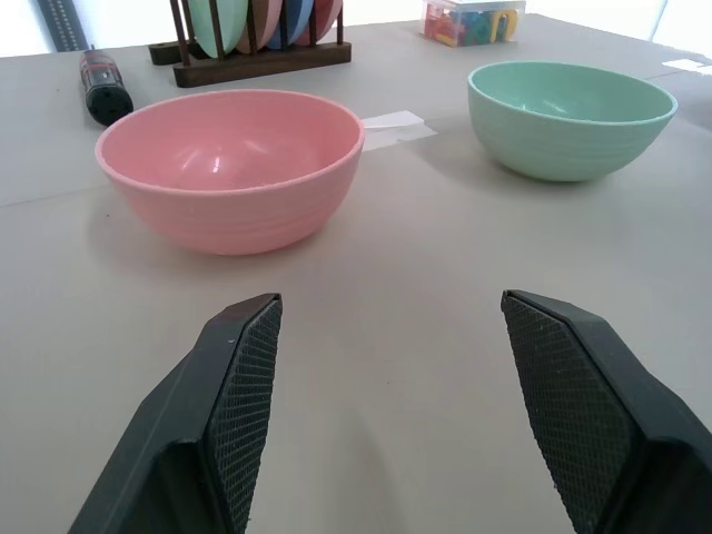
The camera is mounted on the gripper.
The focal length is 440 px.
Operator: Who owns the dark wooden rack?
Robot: Can't tell from the photo
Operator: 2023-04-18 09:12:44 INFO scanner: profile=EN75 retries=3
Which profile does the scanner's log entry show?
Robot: The log entry shows the profile EN75.
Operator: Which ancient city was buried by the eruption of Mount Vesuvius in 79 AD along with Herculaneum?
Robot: Pompeii was buried along with Herculaneum in that eruption.
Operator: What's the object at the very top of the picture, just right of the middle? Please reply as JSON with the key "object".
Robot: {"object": "clear plastic box with colourful pieces inside"}
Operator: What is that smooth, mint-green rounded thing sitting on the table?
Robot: A bowl
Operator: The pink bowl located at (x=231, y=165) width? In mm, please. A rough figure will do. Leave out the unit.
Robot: 119
